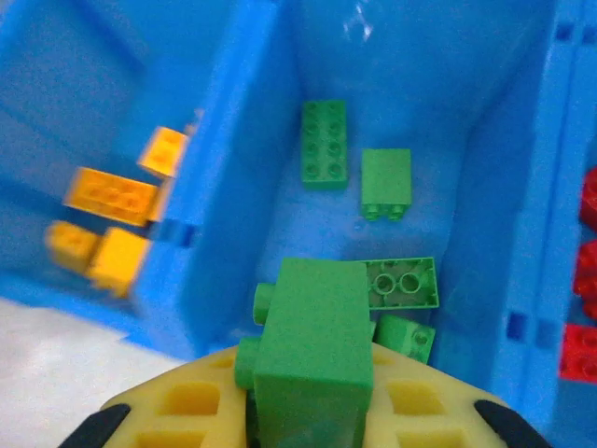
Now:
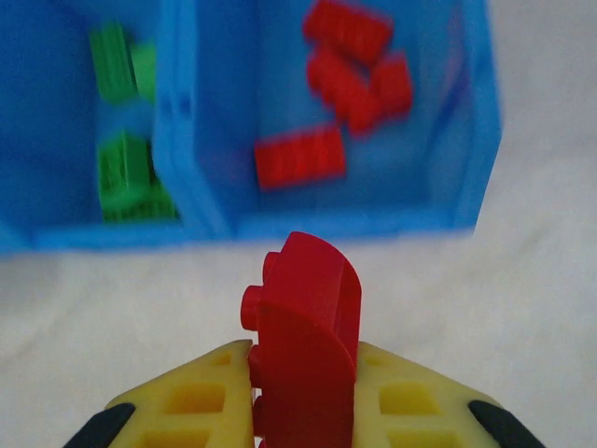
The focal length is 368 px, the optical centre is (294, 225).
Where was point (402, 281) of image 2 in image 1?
out of view
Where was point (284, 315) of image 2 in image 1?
moved
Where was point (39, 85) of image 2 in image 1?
[260, 164]
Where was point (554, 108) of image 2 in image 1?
out of view
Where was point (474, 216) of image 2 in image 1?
out of view
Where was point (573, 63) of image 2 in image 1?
out of view
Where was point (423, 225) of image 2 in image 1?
out of view
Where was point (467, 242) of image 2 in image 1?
out of view
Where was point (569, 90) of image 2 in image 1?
out of view
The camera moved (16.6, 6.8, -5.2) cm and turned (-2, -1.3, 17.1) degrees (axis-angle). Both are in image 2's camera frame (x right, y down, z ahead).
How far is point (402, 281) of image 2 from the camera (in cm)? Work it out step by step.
In image 1: out of view, so can't triangulate
Depth by eye ≈ 26.0 cm
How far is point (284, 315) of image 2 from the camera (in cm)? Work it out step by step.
In image 1: it moved, so can't triangulate
Depth by eye ≈ 6.7 cm
